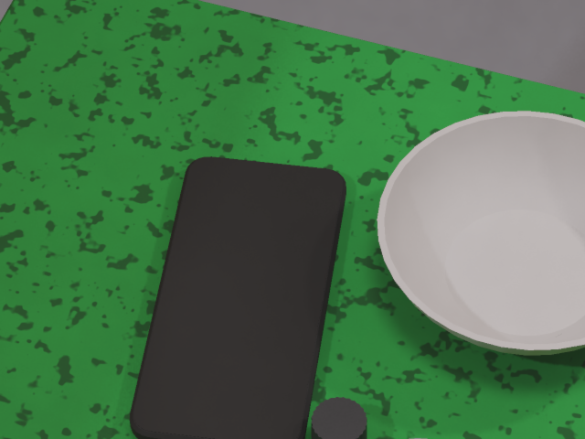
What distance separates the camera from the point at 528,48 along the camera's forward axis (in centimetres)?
215.6

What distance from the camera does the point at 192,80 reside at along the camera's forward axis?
103.7 cm

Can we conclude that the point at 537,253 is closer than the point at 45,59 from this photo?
Yes

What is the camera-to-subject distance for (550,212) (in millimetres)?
978

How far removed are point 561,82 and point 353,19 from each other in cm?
22.1

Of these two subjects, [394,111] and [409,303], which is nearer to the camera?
[409,303]

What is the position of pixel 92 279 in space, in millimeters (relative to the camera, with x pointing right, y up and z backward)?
(-89, -27, -965)

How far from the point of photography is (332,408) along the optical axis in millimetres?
902

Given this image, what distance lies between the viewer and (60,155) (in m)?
1.01

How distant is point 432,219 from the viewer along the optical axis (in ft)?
3.17

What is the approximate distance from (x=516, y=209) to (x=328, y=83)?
117 millimetres

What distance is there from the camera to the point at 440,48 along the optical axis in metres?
2.16

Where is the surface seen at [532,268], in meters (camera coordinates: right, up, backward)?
(0.106, -0.022, -0.960)

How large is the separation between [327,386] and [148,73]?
0.655 feet

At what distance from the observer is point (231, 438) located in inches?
35.53

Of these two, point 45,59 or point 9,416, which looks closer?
point 9,416

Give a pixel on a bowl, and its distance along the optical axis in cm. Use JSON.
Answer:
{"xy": [494, 230], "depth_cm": 97.3}

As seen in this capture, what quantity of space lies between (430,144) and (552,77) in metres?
1.19
